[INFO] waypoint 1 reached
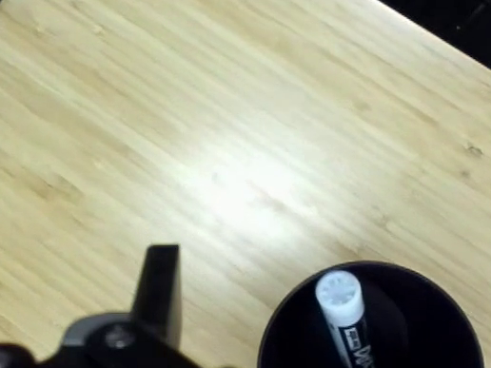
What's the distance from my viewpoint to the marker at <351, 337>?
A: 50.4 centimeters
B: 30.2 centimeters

B: 30.2 centimeters

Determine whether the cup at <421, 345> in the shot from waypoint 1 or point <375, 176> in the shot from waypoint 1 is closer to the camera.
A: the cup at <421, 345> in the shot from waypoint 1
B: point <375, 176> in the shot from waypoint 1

A: the cup at <421, 345> in the shot from waypoint 1

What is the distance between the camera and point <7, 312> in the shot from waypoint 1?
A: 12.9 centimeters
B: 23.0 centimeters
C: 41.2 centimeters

C: 41.2 centimeters

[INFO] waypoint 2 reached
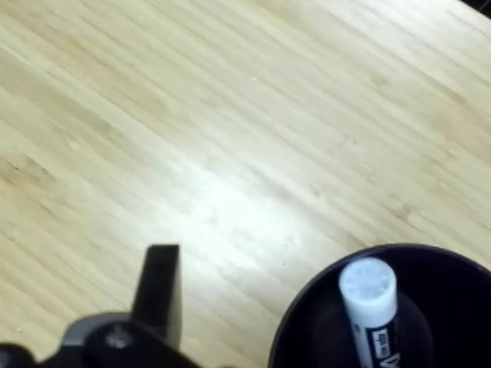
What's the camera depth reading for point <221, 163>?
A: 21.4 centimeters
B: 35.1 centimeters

B: 35.1 centimeters

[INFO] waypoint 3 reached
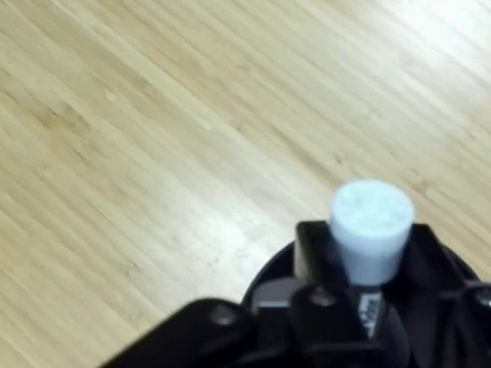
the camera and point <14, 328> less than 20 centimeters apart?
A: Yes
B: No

B: No

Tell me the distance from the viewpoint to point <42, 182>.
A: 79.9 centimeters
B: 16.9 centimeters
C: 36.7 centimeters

C: 36.7 centimeters

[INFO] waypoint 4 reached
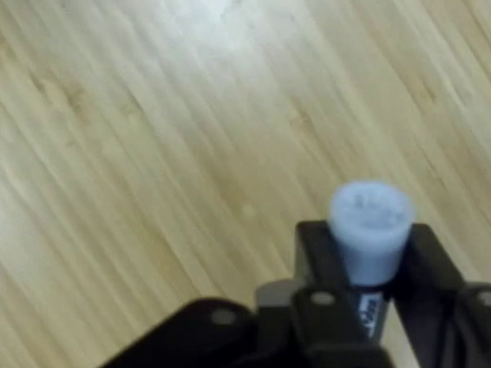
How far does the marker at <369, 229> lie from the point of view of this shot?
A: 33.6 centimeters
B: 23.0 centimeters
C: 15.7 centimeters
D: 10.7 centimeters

C: 15.7 centimeters

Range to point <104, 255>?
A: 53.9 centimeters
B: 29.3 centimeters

B: 29.3 centimeters

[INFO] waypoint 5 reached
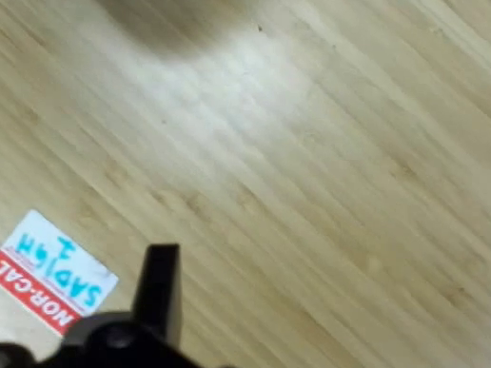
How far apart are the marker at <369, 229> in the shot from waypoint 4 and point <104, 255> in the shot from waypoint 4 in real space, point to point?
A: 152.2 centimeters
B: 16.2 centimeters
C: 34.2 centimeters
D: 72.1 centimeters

B: 16.2 centimeters

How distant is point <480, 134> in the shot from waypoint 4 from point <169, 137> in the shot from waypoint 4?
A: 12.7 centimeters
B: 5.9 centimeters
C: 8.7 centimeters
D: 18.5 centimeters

A: 12.7 centimeters

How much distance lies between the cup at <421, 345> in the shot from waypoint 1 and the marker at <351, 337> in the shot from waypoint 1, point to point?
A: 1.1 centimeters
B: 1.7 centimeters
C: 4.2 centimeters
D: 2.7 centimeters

C: 4.2 centimeters

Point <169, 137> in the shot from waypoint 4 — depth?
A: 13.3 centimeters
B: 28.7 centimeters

B: 28.7 centimeters

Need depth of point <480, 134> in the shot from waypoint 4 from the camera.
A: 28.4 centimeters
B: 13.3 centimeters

A: 28.4 centimeters

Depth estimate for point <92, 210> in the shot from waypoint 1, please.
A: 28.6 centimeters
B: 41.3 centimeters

B: 41.3 centimeters

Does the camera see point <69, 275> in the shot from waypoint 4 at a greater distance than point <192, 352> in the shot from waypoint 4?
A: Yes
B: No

A: Yes

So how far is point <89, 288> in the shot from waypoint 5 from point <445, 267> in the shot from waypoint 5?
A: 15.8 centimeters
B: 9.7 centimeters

A: 15.8 centimeters

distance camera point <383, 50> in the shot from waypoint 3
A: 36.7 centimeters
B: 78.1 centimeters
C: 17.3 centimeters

A: 36.7 centimeters

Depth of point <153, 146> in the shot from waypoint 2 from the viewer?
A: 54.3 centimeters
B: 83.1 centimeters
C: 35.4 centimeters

C: 35.4 centimeters

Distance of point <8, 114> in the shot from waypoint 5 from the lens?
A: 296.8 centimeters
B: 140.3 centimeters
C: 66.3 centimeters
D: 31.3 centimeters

D: 31.3 centimeters

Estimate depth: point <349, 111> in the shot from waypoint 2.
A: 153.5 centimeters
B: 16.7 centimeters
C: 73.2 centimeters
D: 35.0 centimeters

D: 35.0 centimeters

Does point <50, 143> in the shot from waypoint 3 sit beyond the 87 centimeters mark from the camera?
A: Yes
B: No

B: No

